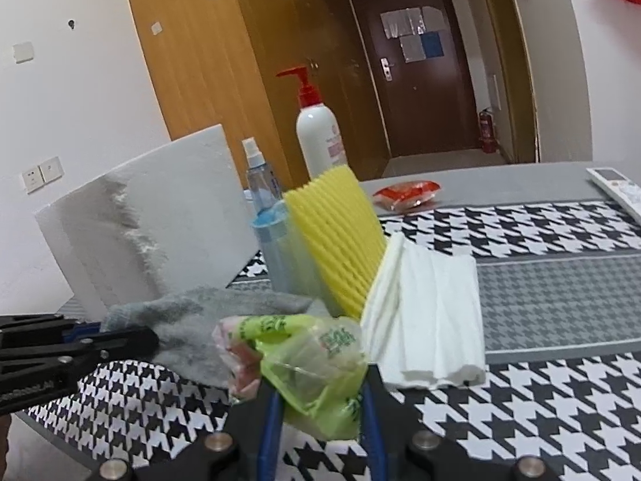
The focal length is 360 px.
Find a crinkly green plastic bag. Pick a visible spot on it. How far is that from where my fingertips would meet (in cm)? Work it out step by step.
Where the fingertips would meet: pixel (323, 380), depth ≈ 12.9 cm
Crinkly green plastic bag: pixel (315, 362), depth ≈ 10.3 cm
Forward = object depth - fingertip depth = 10.3 - 12.9 = -2.6 cm
Right of the fingertips ≈ -0.3 cm
Down from the fingertips ≈ -1.3 cm
Straight-line distance = √(forward² + right² + down²) = √((-2.6)² + (-0.3)² + (-1.3)²) = 2.9 cm
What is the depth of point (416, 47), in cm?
298.0
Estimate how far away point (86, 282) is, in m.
0.321
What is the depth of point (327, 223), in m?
0.205
